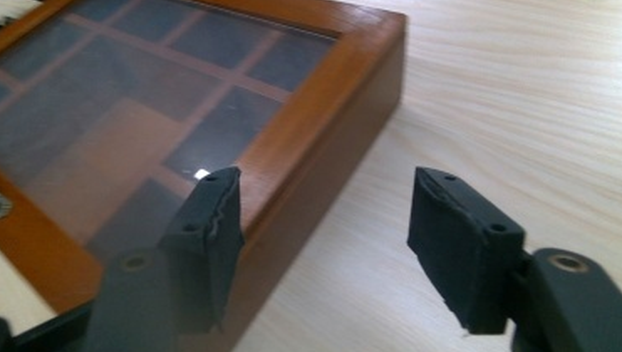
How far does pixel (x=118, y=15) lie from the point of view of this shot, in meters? approx. 0.249 m
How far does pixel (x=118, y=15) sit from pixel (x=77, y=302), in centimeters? approx. 20.8 cm
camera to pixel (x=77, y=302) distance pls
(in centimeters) approx. 12.6 cm
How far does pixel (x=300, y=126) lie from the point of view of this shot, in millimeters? approx. 156 mm
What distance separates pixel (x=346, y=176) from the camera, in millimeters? approx. 200 mm
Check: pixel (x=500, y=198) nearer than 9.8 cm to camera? no
